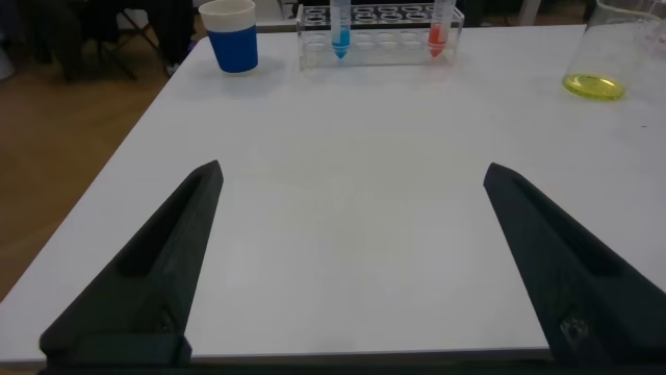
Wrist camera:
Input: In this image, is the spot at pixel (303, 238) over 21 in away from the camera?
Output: nope
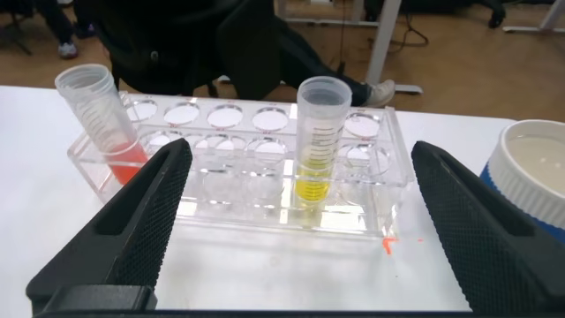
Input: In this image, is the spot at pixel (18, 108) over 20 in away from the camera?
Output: nope
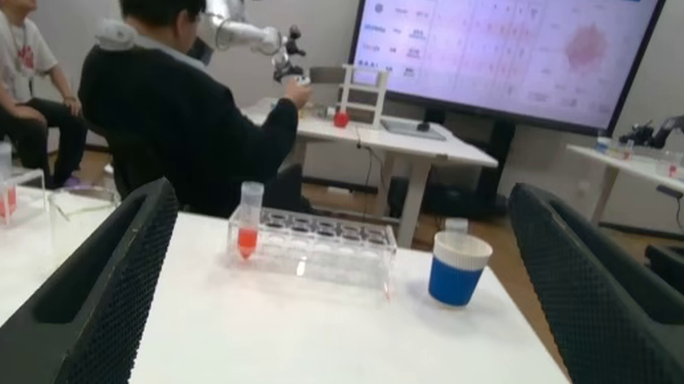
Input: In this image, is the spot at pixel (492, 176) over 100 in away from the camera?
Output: yep
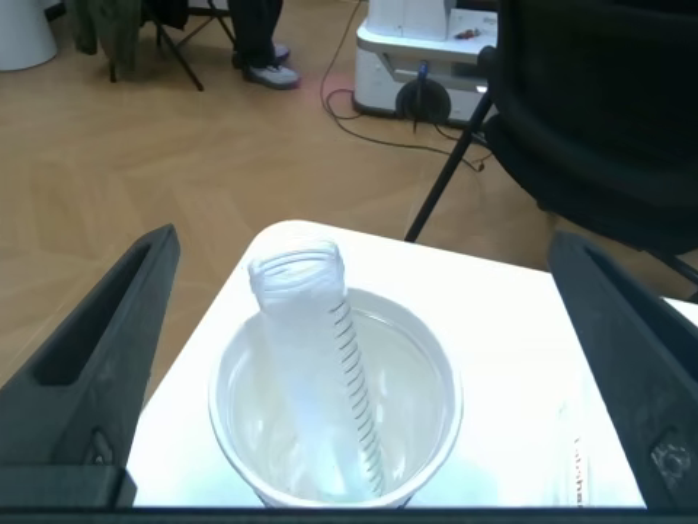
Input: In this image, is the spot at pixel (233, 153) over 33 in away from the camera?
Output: yep
